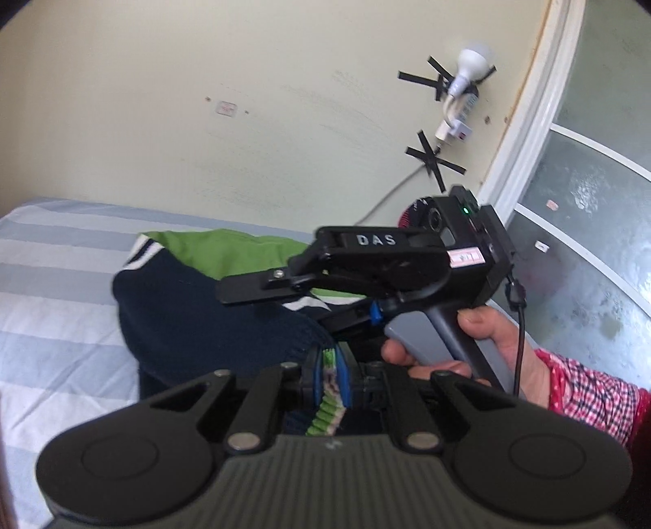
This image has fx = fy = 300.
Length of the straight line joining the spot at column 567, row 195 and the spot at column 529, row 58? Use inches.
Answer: 18.2 in
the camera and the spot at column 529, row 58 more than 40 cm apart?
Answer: yes
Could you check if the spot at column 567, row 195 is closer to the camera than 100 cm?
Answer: yes
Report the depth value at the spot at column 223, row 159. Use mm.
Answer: 510 mm
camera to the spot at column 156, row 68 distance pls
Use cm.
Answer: 36.0 cm
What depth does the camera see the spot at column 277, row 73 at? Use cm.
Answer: 45.7 cm
